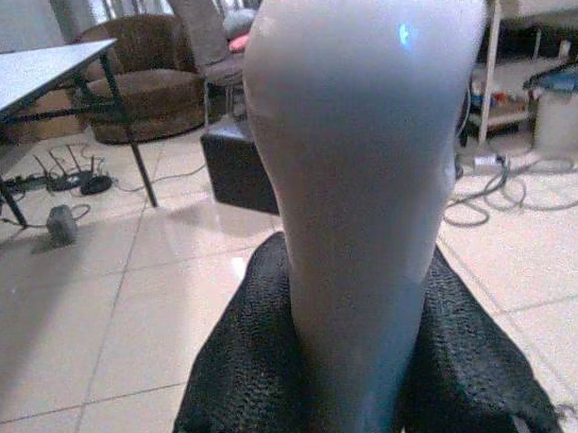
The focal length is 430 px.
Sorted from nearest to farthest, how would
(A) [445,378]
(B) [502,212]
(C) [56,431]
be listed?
(A) [445,378]
(C) [56,431]
(B) [502,212]

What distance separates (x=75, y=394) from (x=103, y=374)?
0.219ft

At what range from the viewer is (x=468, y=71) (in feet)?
0.190

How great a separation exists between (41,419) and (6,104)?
0.652 meters

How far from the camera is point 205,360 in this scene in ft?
0.218

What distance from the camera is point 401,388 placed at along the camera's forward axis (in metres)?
0.060

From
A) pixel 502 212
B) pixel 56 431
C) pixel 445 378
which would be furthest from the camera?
pixel 502 212

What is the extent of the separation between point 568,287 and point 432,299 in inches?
47.84

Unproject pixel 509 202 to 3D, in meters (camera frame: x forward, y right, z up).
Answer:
(1.396, 0.727, 0.047)

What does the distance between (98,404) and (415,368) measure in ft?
3.476

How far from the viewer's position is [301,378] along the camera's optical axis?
0.206 feet

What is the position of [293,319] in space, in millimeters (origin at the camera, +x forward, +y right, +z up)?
(66, 1, -16)

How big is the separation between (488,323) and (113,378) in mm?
1085

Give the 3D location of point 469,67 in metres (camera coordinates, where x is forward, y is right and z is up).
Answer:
(0.058, 0.025, 0.020)

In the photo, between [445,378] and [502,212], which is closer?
[445,378]

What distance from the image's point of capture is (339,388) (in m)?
0.063

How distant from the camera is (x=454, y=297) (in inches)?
2.56

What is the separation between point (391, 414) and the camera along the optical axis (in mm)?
61

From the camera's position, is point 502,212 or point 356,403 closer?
point 356,403

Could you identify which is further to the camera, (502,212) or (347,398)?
(502,212)

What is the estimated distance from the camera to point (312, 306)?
0.199ft

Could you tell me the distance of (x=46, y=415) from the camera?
93.7 cm
